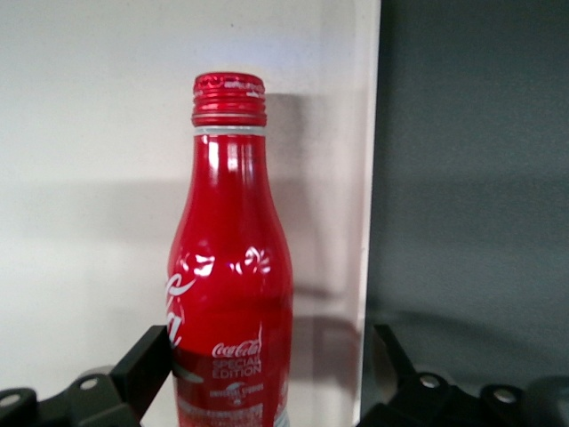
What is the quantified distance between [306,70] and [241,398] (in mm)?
139

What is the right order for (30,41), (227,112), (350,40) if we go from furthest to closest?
(30,41)
(350,40)
(227,112)

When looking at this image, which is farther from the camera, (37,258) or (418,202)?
(37,258)

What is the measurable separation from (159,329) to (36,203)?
12.1cm

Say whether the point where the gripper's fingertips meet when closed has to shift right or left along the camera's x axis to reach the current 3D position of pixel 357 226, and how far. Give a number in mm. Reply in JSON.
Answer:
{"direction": "right", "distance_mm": 42}

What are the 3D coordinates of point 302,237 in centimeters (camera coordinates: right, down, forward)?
(0.7, 1.1, 16.7)

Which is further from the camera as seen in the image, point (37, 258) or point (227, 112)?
point (37, 258)

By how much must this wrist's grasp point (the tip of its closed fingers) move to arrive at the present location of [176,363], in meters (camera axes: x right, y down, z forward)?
(-0.033, 0.004, -0.025)

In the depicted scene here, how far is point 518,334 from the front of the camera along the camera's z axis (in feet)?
0.505

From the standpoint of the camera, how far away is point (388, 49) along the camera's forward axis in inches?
5.84

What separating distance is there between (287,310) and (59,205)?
0.477ft

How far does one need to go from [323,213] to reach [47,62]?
0.165 meters

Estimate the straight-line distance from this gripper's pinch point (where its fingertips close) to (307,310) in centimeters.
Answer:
2.6

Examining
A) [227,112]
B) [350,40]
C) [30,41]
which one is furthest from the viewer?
[30,41]

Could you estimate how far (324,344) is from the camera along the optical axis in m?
0.172

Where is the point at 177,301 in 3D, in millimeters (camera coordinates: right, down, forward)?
(-40, 32, 124)

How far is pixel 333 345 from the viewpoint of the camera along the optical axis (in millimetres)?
172

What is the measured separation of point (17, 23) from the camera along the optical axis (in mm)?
179

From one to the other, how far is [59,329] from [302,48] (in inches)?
8.20

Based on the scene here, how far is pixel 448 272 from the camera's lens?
156 millimetres

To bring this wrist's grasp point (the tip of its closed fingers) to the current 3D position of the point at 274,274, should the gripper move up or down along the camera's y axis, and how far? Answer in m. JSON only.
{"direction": "up", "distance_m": 0.031}

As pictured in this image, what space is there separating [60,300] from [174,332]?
0.380 ft

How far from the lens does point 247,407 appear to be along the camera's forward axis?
0.128 m

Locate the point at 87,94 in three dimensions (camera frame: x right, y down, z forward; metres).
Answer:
(-0.105, -0.062, 0.178)

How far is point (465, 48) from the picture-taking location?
0.467ft

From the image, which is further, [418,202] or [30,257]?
[30,257]

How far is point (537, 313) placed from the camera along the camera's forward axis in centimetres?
15.1
